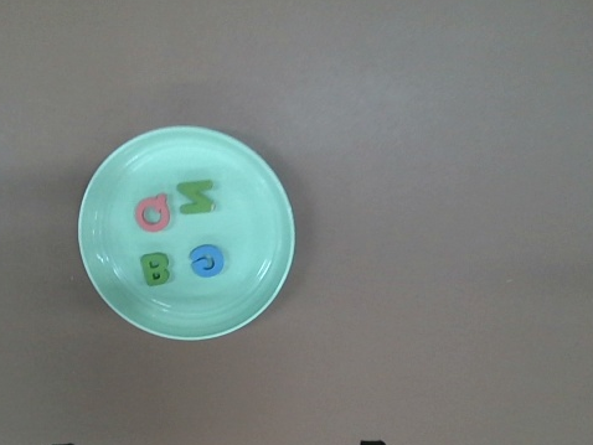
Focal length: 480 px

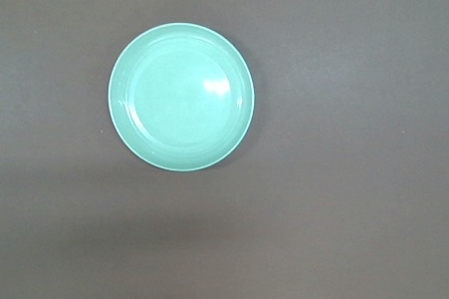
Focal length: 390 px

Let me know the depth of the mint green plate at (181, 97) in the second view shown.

0.541 m

